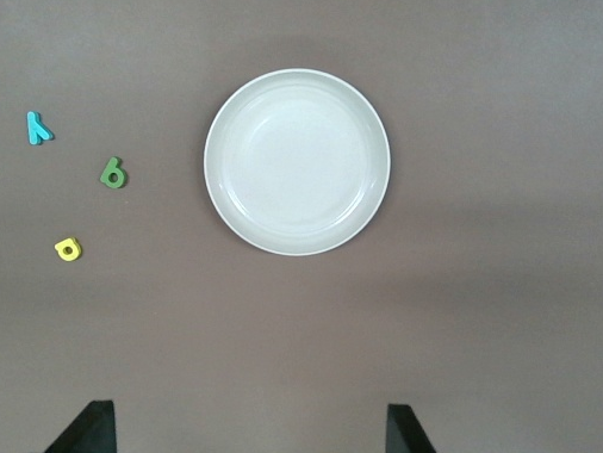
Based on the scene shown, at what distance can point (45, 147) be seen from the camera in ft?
1.659

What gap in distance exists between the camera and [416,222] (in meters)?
0.537

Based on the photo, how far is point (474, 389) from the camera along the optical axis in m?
0.594

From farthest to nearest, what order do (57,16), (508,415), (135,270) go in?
(508,415)
(135,270)
(57,16)

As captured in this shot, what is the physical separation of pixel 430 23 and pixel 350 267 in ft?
0.905

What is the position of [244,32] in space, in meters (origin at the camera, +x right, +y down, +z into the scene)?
(-0.059, -0.200, 0.483)

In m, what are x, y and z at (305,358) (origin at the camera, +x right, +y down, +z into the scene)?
(0.005, 0.167, 0.578)

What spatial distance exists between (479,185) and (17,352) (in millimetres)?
604

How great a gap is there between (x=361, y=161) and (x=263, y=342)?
9.90 inches

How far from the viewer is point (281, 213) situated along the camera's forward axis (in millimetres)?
526

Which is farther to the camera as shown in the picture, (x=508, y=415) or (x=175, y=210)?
(x=508, y=415)

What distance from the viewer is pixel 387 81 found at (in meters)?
0.499

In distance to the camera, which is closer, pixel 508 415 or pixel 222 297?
pixel 222 297

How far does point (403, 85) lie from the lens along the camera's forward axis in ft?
1.641

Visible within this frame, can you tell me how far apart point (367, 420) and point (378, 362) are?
0.286 ft

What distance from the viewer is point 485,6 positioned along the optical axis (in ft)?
1.587

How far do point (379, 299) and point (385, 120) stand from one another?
21.0 centimetres

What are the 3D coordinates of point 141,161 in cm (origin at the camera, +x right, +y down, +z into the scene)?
(-17.9, -7.3, 51.3)

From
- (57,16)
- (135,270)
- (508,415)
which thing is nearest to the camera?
(57,16)

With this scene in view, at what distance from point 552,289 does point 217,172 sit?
42.1cm

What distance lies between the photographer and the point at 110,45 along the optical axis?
0.482m

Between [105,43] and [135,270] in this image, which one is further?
[135,270]

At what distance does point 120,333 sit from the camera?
564 mm
